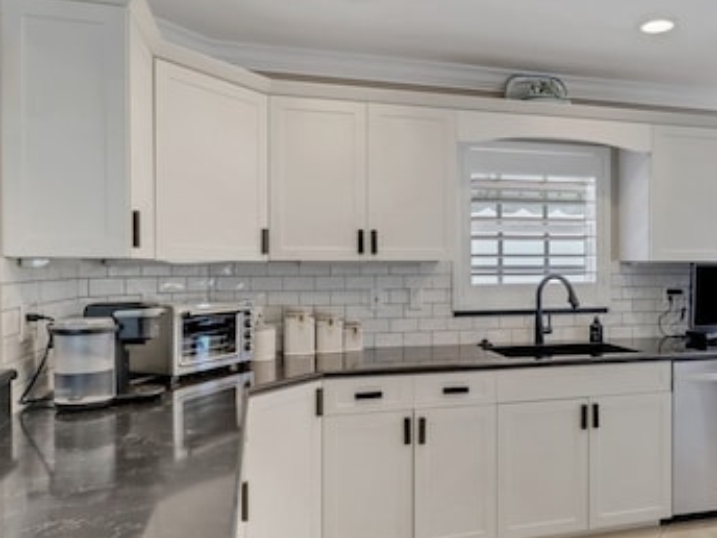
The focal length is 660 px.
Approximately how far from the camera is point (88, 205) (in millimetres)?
2279

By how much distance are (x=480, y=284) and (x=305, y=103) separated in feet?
4.53

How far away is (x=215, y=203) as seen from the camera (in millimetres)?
2930

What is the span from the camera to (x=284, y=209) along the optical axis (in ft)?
10.6

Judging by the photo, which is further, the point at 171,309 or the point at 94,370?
the point at 171,309

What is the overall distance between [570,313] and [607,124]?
44.1 inches

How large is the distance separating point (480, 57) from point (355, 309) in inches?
60.6

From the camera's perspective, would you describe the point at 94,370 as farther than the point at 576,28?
No

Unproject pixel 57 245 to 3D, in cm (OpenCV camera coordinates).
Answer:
(-93, -7, 225)

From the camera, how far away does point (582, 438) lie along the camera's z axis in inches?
123

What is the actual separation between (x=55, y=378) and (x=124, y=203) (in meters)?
0.60

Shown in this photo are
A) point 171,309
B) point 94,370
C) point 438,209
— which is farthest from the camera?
point 438,209

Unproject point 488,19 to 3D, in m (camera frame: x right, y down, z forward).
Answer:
(0.62, -1.16, 3.06)

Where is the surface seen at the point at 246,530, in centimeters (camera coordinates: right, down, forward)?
(-39, 95, 245)

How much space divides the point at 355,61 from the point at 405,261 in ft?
3.68

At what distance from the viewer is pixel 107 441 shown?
1861 mm

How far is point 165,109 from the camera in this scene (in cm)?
267

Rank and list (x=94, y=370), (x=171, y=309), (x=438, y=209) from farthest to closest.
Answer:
(x=438, y=209)
(x=171, y=309)
(x=94, y=370)

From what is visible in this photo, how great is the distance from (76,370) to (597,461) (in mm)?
2348

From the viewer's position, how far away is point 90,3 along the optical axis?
89.0 inches

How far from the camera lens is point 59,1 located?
7.39ft

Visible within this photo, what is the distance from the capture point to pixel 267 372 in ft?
9.54
